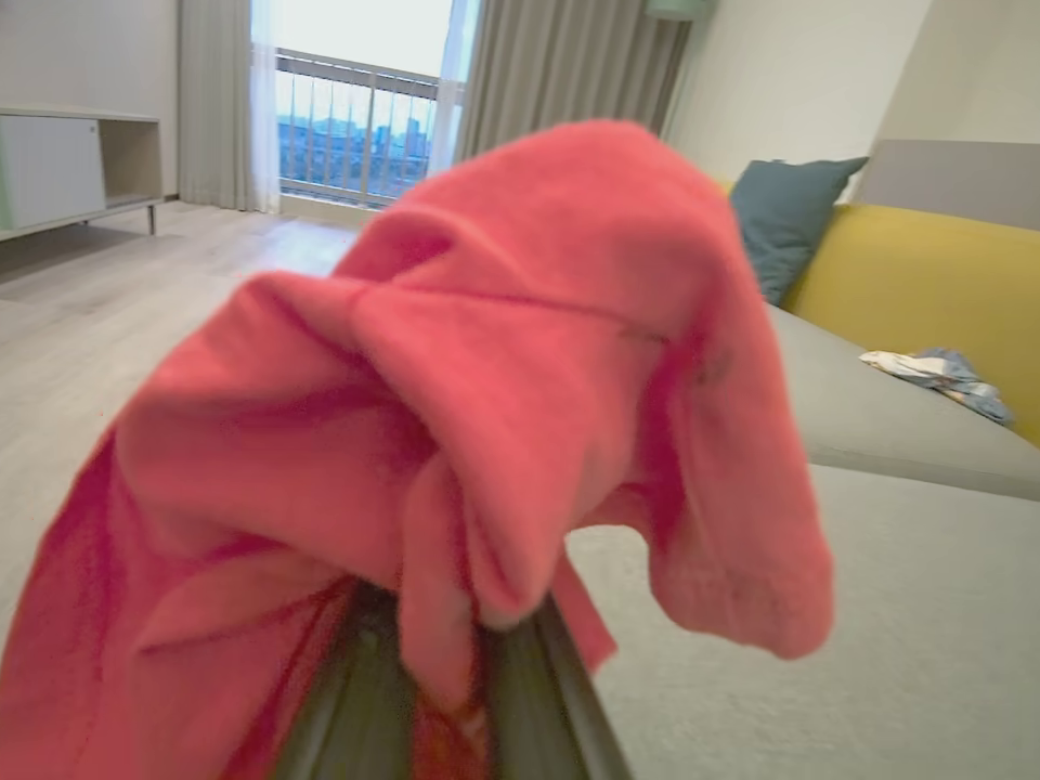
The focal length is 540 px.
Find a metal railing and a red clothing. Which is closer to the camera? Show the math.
Metal railing: at (355, 117), depth ≈ 365.5 cm
Red clothing: at (476, 397), depth ≈ 6.9 cm
Compare the depths: 6.9 < 365.5
Closer to the camera: red clothing
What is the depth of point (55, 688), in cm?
9.6
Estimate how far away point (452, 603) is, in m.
0.068
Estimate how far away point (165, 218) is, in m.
2.901
